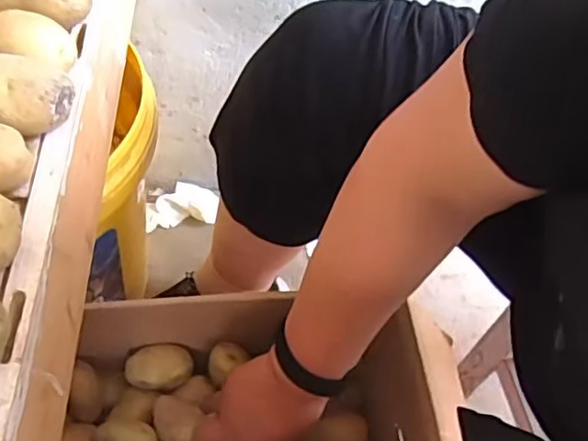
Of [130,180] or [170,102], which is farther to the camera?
[170,102]

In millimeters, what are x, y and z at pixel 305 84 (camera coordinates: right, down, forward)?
(7, -103, 471)

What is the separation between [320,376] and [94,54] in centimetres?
31.2

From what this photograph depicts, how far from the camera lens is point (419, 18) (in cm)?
48.0

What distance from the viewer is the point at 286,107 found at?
0.473 metres

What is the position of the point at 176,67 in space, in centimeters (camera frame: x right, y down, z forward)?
(-14.7, -19.1, 75.6)

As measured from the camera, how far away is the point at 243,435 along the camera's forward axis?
540mm

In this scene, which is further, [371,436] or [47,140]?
[371,436]

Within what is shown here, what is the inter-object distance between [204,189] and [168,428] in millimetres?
419

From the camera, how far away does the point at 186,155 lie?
899 millimetres

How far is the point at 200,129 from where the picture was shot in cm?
84.1

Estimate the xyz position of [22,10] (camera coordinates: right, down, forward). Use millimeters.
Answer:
(-202, -157, 435)

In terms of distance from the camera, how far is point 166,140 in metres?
0.873

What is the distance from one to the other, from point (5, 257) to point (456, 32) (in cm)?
34.7

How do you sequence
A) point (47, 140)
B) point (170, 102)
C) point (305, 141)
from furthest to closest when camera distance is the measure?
1. point (170, 102)
2. point (305, 141)
3. point (47, 140)

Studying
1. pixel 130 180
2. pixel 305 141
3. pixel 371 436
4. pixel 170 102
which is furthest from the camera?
pixel 170 102

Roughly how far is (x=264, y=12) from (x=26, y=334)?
476mm

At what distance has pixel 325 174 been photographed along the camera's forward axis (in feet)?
1.605

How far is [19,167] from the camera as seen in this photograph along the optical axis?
373 mm

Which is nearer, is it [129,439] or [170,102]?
[129,439]

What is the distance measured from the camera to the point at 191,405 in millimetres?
630

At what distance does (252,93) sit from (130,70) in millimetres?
232

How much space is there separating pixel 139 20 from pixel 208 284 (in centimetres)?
32.7
